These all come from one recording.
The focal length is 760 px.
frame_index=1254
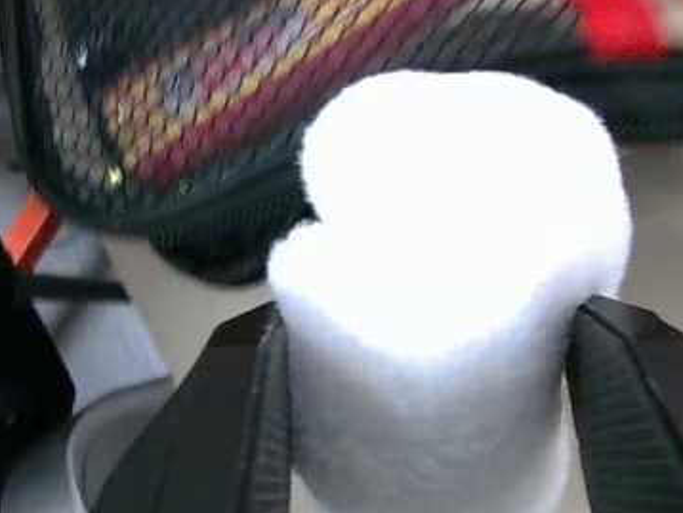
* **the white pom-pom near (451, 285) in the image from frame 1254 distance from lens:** 8.1 cm
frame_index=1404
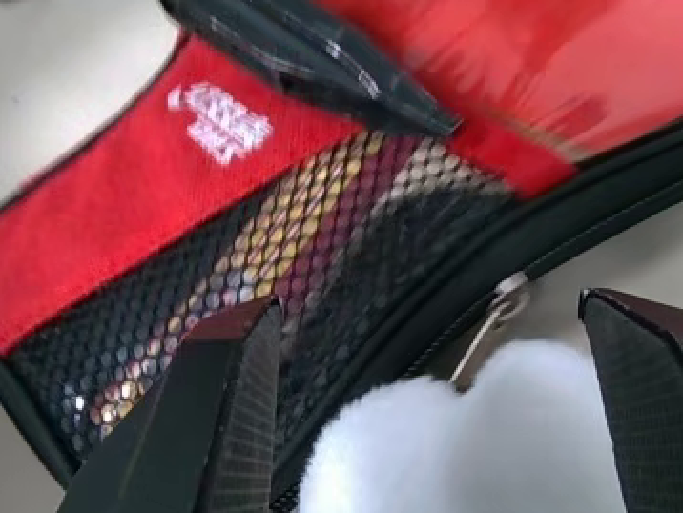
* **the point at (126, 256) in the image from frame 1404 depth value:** 18.0 cm
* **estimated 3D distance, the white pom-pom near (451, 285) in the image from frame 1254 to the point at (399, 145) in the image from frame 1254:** 2.2 cm
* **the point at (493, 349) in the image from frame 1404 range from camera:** 15.8 cm
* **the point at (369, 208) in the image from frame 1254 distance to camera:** 8.7 cm
